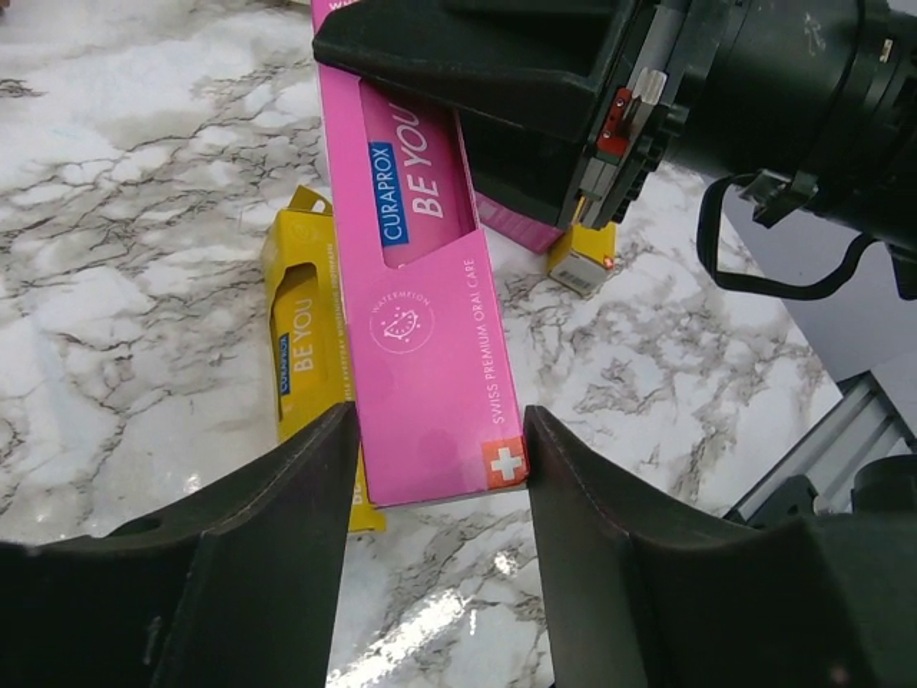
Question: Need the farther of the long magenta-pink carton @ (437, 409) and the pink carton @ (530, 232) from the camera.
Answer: The pink carton

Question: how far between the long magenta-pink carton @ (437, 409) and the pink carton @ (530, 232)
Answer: 0.291 m

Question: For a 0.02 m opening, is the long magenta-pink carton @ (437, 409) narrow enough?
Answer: No

